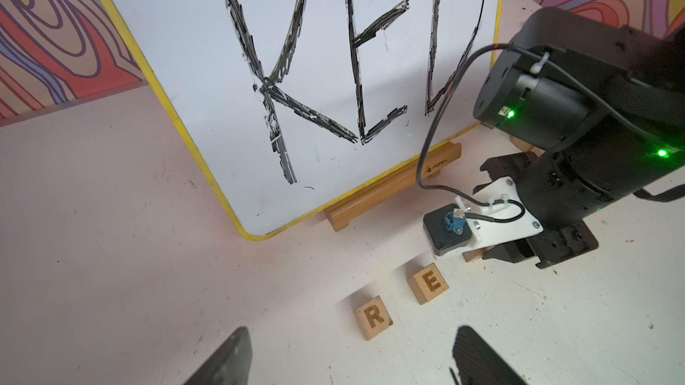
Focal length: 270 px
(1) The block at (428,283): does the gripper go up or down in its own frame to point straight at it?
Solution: Down
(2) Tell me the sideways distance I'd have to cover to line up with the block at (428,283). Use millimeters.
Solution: Right 86 millimeters
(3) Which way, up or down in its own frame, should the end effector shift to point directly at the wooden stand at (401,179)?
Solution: Down
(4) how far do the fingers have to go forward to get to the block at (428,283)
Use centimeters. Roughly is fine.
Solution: 17 centimeters
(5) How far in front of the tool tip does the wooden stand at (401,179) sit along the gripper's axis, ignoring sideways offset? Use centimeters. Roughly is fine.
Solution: 25 centimeters
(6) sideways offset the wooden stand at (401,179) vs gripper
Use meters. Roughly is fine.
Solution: Right 0.06 meters
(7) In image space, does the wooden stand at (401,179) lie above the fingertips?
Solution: Yes
